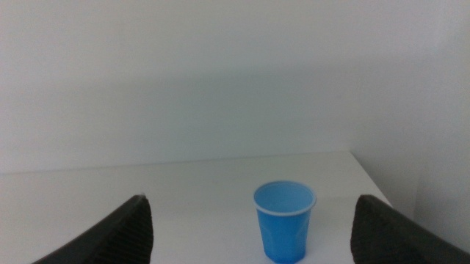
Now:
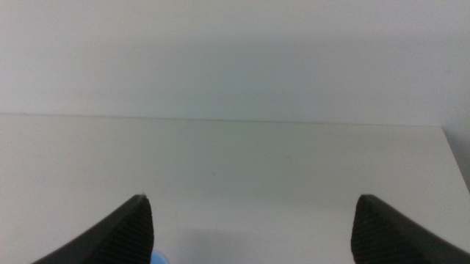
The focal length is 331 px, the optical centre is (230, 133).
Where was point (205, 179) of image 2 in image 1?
hidden
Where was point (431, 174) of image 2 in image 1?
[341, 180]
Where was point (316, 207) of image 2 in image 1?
[239, 212]
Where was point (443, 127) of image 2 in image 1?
[351, 151]
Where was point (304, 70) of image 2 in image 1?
[221, 104]
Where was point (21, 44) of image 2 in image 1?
out of view
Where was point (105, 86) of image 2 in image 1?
[29, 133]
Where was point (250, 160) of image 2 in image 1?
[175, 187]
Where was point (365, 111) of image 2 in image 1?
[279, 140]
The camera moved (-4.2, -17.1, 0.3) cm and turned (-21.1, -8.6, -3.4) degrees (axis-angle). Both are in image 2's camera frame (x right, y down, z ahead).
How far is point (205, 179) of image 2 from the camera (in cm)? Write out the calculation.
Match in image 1: hidden, so can't triangulate
Estimated depth ≈ 55.1 cm
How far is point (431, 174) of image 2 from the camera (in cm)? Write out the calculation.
Match in image 1: (341, 180)
Lens distortion: small
Without the rotation = (341, 180) rotated by (21.1, 8.6, 3.4) degrees = (402, 64)
Shift in y = 64 − 174 = -110 px
Pixels from centre = 64 − 133 = -69 px
Depth = (focal length × move down − pixels from centre × move ahead) / shift = (331 × (-17.1) − (-69) × 0.3) / (-110) = (-5660.1 − (-20.7)) / (-110) = -5639.4 / (-110) = 51.3 cm
